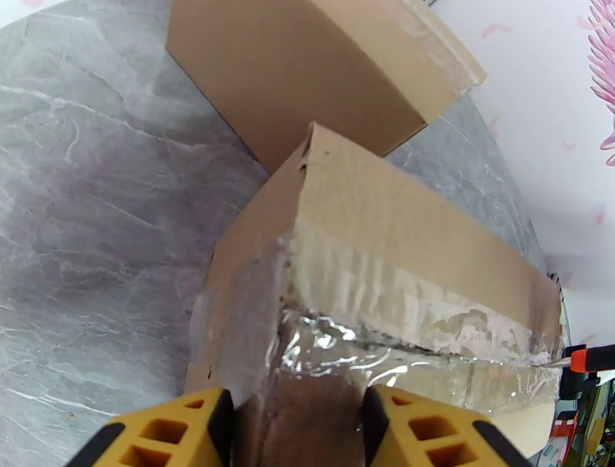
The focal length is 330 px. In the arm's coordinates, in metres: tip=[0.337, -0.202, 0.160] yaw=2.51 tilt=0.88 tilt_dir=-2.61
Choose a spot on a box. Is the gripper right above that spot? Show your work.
Box: pixel (370, 68)
Where the gripper would land: (309, 398)
Error right in the image: about 0.036 m
Error up in the image: about 0.146 m
Image right, in the arm's axes = (cos(yaw), sin(yaw)) = (cos(2.51), sin(2.51)) = (-0.807, 0.590)
Image up, in the arm's axes = (-sin(yaw), cos(yaw)) = (-0.590, -0.807)
Move = error right * image right + error up * image up = 0.036 * (-0.807, 0.590) + 0.146 * (-0.590, -0.807) = (-0.115, -0.097) m
Goal = tip + move = (0.337, -0.202) + (-0.115, -0.097) = (0.222, -0.299) m
Length of the move = sqrt((-0.115)^2 + (-0.097)^2) = 0.150 m
Lined up (within 0.02 m)? 0.150 >= 0.02, so no
